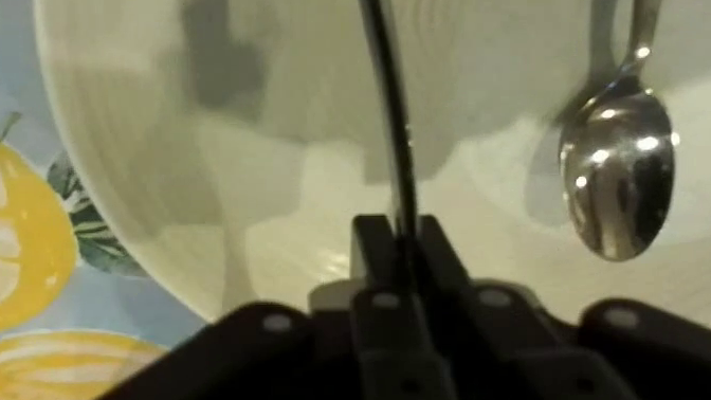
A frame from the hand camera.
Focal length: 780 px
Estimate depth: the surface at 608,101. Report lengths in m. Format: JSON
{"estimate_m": 0.196}
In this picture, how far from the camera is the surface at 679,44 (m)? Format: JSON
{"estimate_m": 0.196}
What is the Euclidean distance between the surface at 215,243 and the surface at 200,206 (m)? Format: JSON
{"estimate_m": 0.011}
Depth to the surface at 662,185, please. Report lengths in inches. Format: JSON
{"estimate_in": 8.0}
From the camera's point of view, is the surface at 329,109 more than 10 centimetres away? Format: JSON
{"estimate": true}
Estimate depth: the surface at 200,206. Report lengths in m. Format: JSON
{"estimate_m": 0.184}
